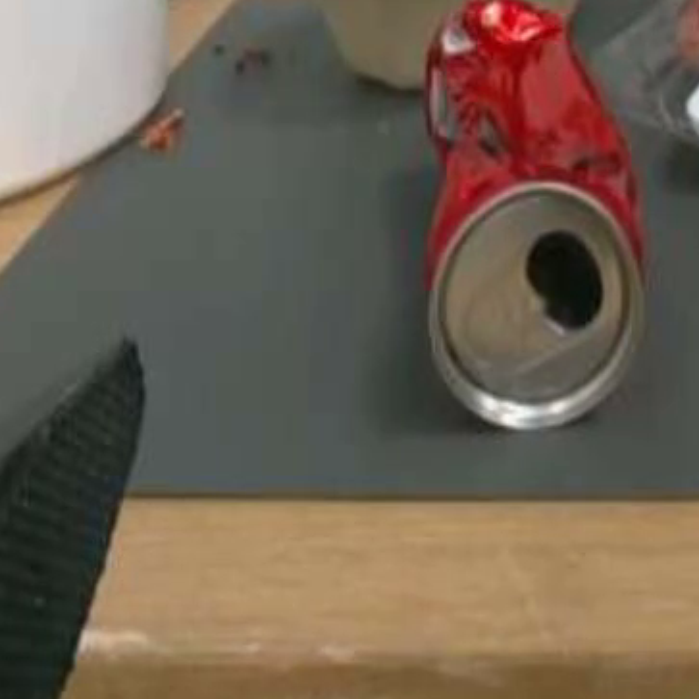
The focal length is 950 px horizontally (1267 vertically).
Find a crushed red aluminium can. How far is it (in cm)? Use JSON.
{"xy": [534, 241], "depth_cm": 22.9}
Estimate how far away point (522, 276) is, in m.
0.233
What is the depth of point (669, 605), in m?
0.200
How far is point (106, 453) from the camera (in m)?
0.110
